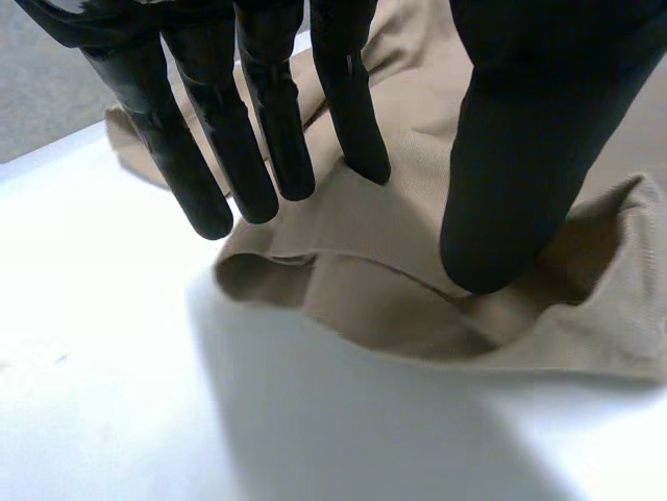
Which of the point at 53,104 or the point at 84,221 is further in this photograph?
the point at 53,104

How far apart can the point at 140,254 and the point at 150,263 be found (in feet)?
0.05

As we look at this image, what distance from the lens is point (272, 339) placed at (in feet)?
0.51

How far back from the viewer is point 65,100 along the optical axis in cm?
62.7

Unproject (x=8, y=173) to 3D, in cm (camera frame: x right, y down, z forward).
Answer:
(-43.4, -10.7, 54.1)

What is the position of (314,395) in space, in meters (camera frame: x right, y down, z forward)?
(-0.007, 0.047, 0.135)

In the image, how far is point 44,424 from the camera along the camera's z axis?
157 millimetres

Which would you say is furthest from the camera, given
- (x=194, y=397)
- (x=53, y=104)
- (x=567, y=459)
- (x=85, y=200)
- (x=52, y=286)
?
(x=53, y=104)

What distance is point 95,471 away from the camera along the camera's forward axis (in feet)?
0.44

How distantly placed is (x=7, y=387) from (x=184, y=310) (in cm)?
8.4

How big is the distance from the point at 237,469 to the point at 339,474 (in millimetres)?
32

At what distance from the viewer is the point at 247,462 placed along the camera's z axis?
4.88 inches

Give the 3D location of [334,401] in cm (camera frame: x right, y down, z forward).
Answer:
(0.0, 4.8, 13.2)

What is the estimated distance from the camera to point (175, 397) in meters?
0.15

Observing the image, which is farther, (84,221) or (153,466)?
(84,221)

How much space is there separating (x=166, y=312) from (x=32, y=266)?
152 mm

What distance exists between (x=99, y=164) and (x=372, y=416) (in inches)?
16.46

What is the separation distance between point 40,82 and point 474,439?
2.463 ft

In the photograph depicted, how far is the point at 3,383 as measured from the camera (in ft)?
0.60

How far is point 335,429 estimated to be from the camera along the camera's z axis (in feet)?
0.41

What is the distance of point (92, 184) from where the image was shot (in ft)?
1.24

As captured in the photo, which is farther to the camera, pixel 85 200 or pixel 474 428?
pixel 85 200

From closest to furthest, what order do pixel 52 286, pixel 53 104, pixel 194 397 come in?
pixel 194 397
pixel 52 286
pixel 53 104
